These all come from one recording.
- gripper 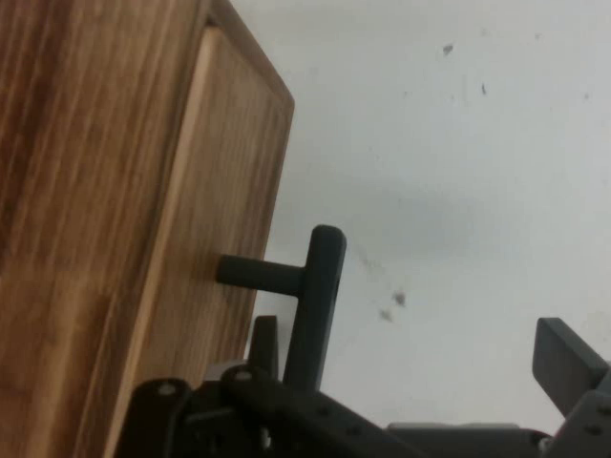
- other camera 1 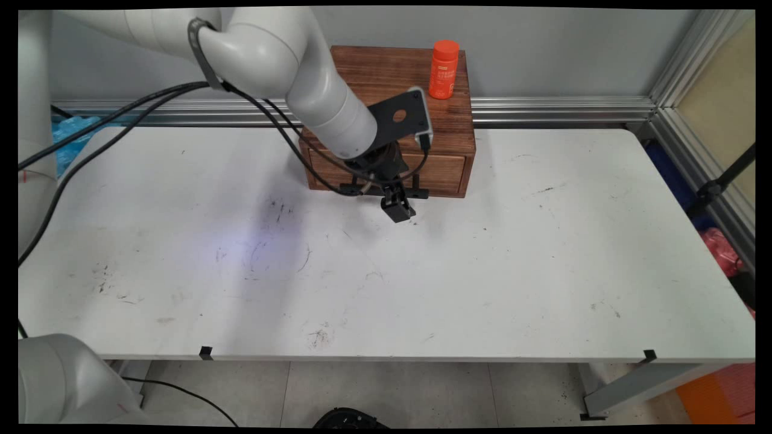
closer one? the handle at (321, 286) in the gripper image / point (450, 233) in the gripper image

the handle at (321, 286) in the gripper image

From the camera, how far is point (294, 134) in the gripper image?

0.341m

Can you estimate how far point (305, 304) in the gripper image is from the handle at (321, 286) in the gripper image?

0.010m

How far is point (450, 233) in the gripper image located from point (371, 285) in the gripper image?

0.051m

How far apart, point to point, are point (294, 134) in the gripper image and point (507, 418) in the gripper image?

0.191m

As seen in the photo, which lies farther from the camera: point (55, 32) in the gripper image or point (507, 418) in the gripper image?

point (507, 418) in the gripper image

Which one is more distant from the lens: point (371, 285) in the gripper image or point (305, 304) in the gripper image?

point (371, 285) in the gripper image

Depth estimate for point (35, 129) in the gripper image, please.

0.220m

